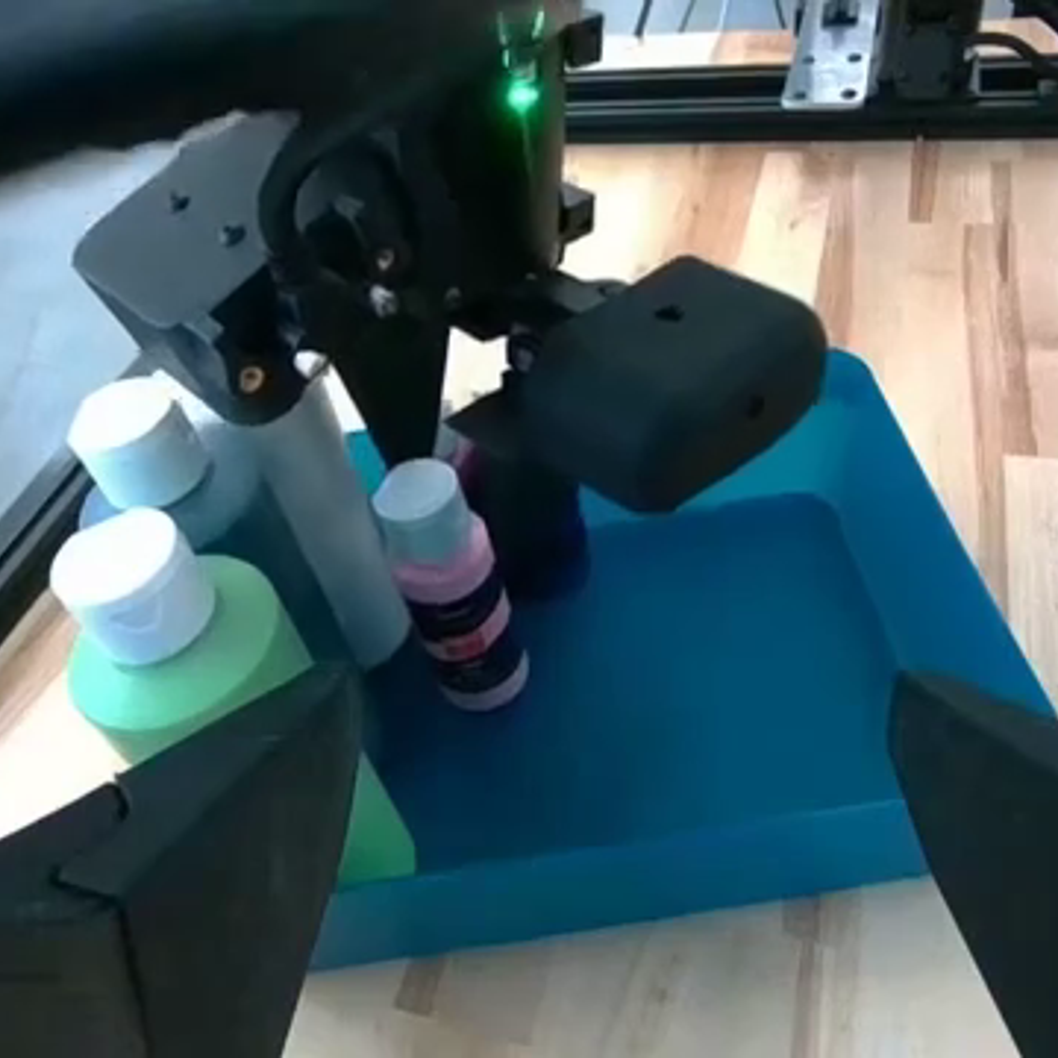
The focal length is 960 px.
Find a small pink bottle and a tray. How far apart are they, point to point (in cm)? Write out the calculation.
Small pink bottle: pixel (436, 539), depth ≈ 28.7 cm
Tray: pixel (671, 789), depth ≈ 31.9 cm
Gap across the image ≈ 11.2 cm
Depth gap = 31.9 - 28.7 = 3.2 cm
Total distance = √(gap across the image² + depth gap²) = √(11.2² + 3.2²) = 11.6 cm
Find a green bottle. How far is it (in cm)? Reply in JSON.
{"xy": [189, 645], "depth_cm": 20.5}
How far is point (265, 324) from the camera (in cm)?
18.3
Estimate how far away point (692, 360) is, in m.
0.188
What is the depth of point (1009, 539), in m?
0.368
